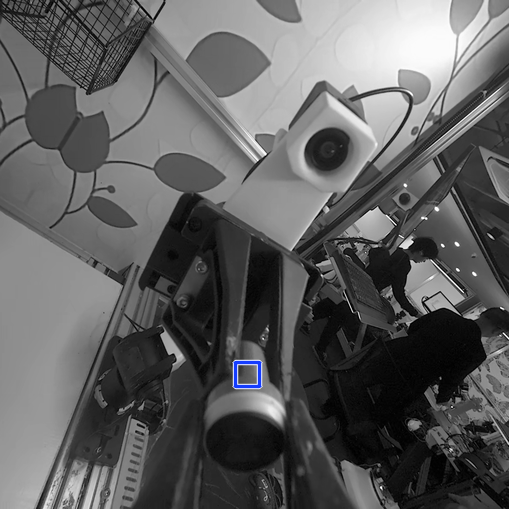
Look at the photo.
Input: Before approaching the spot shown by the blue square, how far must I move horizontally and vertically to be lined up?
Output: right 1 mm, up 15 mm
